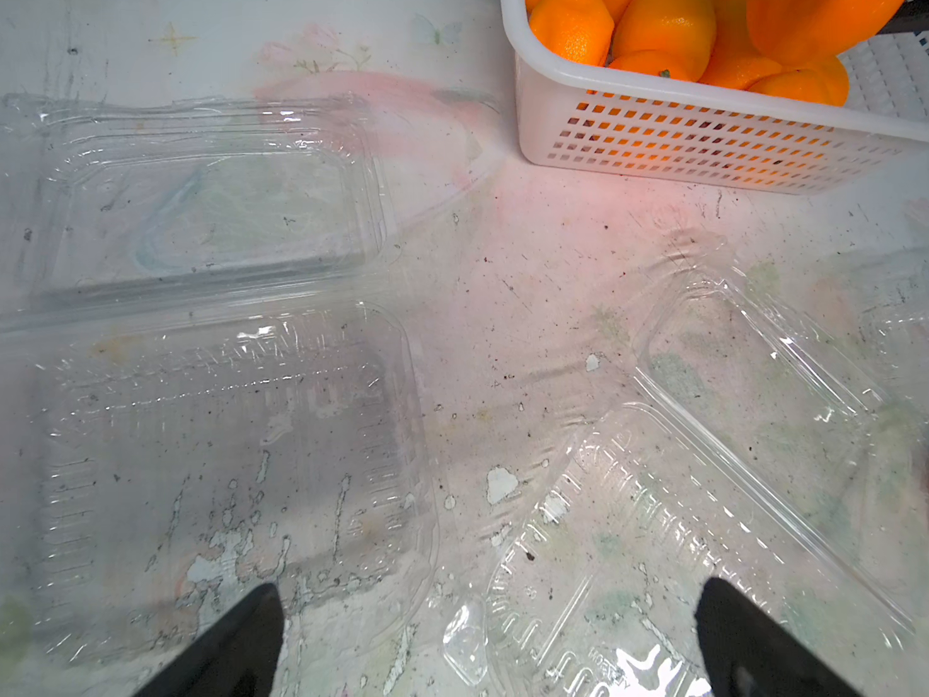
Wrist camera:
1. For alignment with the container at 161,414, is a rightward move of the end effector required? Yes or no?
No.
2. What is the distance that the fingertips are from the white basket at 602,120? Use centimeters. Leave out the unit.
26.8
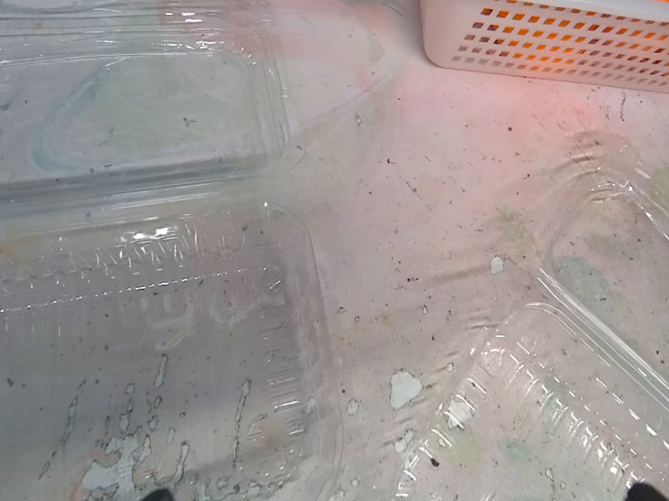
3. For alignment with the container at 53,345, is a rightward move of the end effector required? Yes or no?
No.
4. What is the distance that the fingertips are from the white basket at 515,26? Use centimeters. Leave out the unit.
27.2
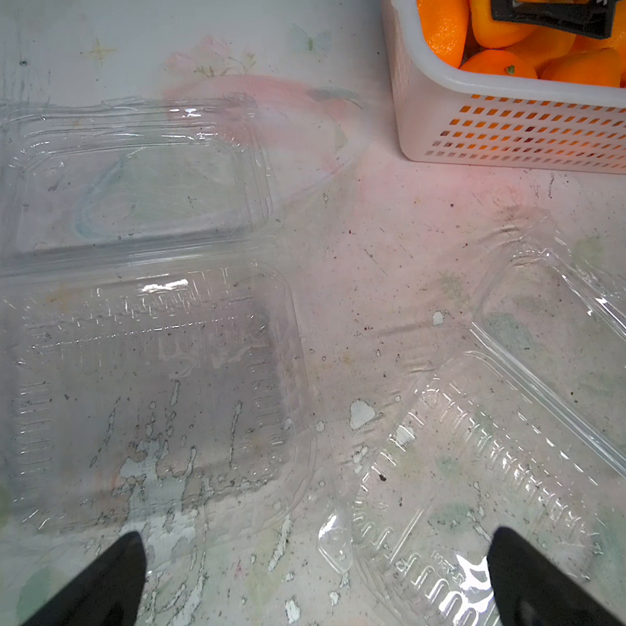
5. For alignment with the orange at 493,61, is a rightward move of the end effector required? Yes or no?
Yes.
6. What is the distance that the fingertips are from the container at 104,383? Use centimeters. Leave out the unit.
20.8
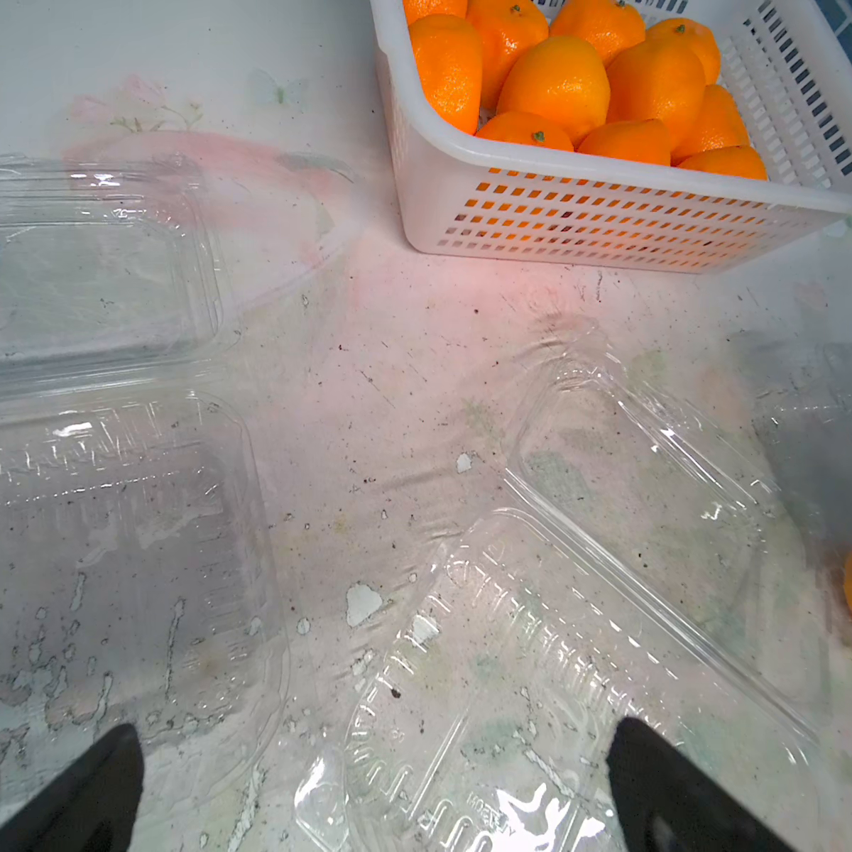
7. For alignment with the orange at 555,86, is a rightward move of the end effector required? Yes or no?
Yes.
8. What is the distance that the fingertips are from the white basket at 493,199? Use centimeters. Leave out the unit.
25.8
